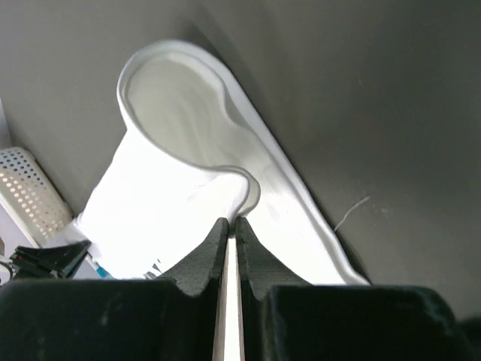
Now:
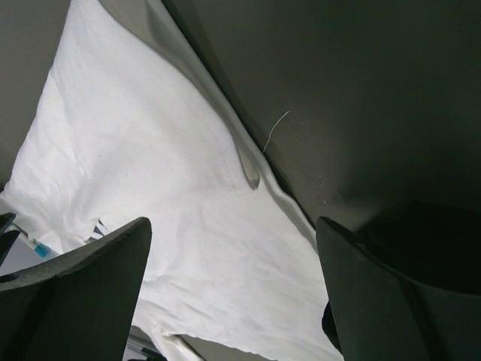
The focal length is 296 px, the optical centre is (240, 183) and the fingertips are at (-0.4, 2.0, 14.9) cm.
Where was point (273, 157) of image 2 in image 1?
[344, 234]
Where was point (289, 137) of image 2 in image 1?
[367, 221]
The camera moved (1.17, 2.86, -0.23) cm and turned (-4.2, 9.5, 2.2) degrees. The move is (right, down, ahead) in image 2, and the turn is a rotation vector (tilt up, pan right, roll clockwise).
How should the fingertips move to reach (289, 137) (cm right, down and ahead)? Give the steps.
In image 1: (367, 221)
Lens distortion: small
Corrected for the turn = (367, 221) rotated by (4.2, -9.5, -2.2) degrees = (313, 194)
Shift in y = 194 − 137 = 57 px
Pixels from centre = 194 − 183 = 11 px
Depth = (focal length × move down − pixels from centre × move ahead) ÷ shift = (296 × 2.86 − 11 × (-0.23)) ÷ 57 = (846.56 − (-2.53)) ÷ 57 = 849.09 ÷ 57 = 14.9 cm
Right of the camera = (x − centre x) × depth ÷ focal length = (289 − 240) × 14.9 ÷ 296 = 2.5 cm
Down from the camera = (y − centre y) × depth ÷ focal length = (137 − 183) × 14.9 ÷ 296 = -2.3 cm
From the fingertips = (right, down, depth) − fingertips = (2.5, -2.3, 14.9) − (-0.4, 2.0, 14.9) = (2.9, -4.3, 0.0) cm
Is that point where the fingertips would close? no
